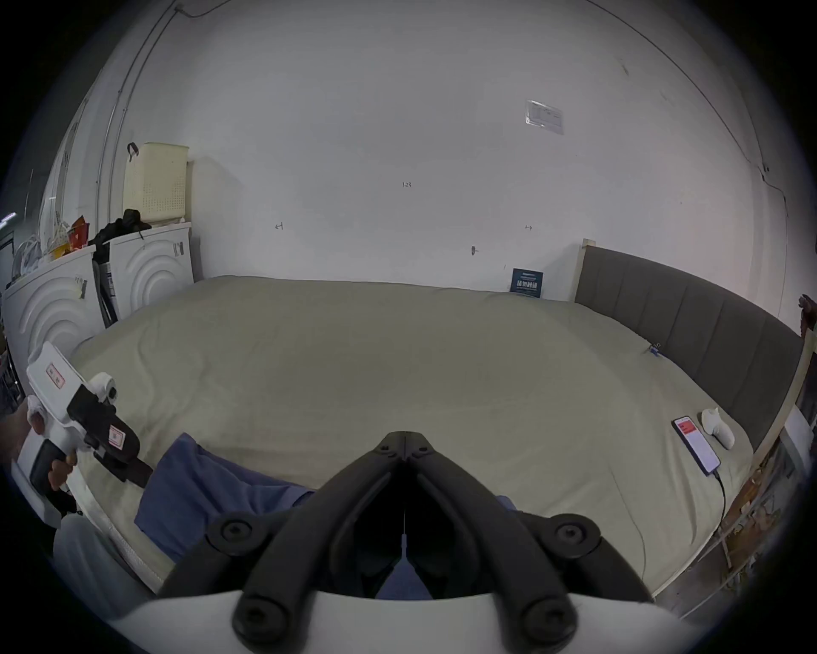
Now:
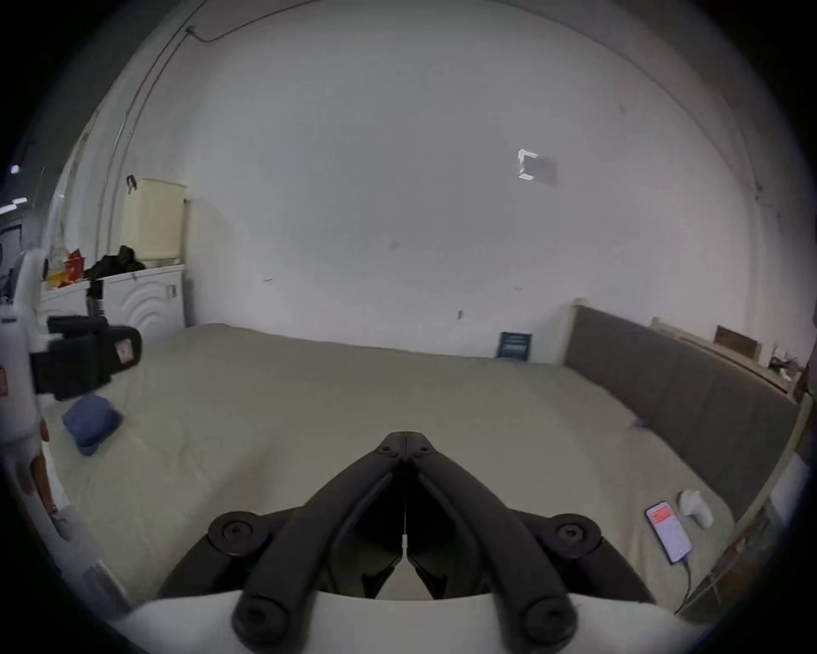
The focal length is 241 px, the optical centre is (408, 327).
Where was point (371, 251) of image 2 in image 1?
[383, 190]
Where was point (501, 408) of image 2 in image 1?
[521, 327]
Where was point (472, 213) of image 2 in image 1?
[481, 154]
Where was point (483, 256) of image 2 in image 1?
[493, 195]
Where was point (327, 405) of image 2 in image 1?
[353, 324]
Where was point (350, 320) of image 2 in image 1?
[364, 259]
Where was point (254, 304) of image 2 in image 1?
[264, 251]
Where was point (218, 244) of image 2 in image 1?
[224, 197]
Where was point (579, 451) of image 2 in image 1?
[601, 363]
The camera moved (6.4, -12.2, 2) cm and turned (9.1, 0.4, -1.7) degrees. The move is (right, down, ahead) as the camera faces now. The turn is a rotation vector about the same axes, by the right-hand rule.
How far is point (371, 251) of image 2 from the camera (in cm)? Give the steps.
In image 1: (383, 190)
Lens distortion: too large to triangulate
Estimated depth ≈ 106.4 cm
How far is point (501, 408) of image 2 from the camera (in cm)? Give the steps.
In image 1: (521, 327)
Lens distortion: too large to triangulate
Estimated depth ≈ 66.3 cm
